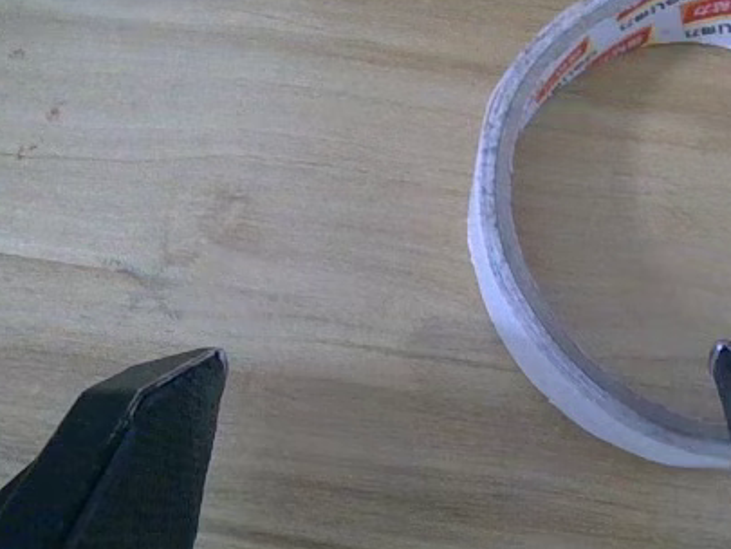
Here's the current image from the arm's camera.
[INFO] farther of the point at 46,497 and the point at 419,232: point at 419,232
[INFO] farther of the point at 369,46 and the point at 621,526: point at 369,46
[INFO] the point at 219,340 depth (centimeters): 13
